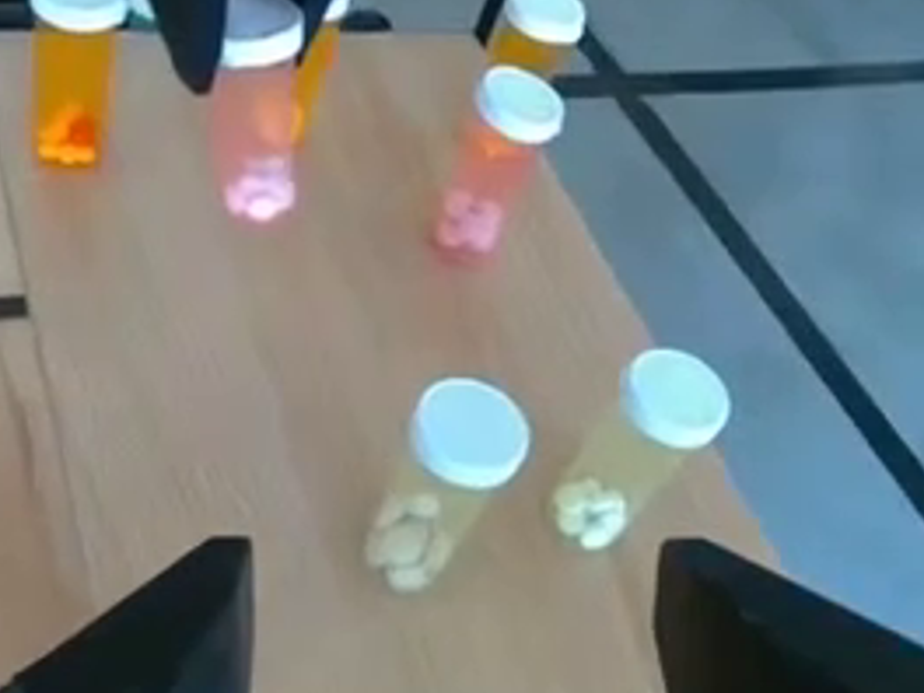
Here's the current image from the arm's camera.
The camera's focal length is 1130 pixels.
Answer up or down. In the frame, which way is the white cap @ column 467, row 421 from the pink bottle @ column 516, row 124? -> down
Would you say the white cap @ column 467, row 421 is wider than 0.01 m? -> yes
